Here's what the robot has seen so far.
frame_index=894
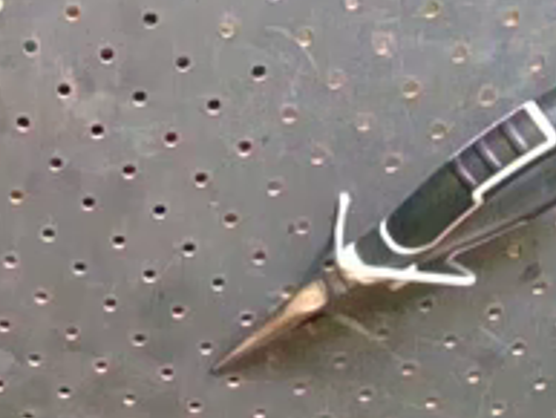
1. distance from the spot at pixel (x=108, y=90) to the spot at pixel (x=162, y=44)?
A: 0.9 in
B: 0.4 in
A
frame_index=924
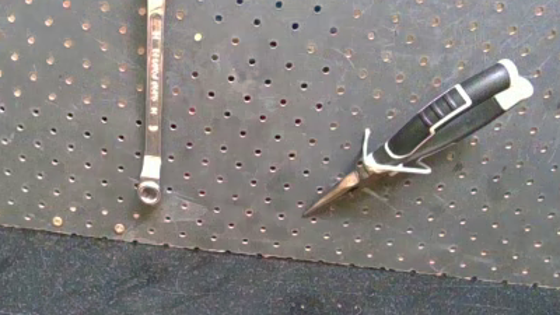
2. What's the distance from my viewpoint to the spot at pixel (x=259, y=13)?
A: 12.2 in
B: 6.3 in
A
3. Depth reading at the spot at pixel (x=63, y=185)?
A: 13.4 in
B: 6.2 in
A
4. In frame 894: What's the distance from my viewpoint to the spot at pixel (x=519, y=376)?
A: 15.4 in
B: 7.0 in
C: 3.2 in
A
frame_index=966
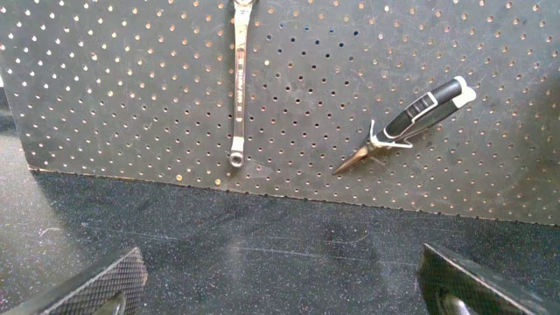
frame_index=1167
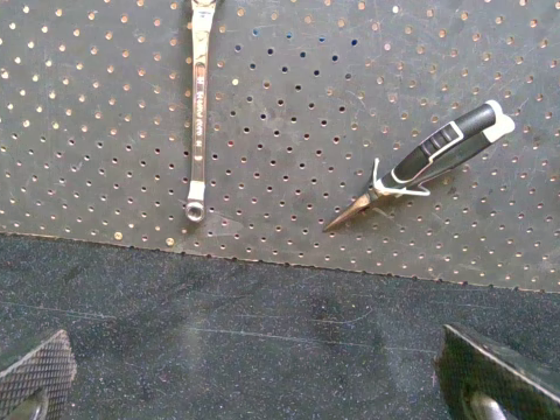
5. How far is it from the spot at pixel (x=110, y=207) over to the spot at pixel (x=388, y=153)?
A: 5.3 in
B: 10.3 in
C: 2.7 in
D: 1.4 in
B
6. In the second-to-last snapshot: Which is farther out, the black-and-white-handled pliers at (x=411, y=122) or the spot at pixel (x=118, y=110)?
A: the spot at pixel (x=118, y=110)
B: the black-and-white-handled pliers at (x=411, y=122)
A
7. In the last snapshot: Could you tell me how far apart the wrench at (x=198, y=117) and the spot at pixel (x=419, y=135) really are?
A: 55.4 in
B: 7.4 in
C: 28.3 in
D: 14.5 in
B
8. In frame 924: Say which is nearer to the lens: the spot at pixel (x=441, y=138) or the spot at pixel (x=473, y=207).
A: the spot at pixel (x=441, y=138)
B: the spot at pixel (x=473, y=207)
A
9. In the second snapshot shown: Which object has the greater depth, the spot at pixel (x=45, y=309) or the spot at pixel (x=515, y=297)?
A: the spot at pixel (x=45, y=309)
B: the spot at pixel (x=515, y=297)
B
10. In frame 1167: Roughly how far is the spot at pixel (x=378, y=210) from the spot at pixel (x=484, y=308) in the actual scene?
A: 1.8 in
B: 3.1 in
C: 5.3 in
C
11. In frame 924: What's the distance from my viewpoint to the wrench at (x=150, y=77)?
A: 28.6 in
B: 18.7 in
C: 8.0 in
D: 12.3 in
D
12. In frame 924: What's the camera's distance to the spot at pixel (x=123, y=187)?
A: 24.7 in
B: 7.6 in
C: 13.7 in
C
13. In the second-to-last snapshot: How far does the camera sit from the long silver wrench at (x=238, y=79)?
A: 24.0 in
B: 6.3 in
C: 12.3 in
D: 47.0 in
C
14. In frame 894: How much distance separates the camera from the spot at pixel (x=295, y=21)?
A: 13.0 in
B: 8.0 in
A
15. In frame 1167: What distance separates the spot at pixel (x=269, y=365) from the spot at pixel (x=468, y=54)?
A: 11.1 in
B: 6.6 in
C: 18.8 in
A
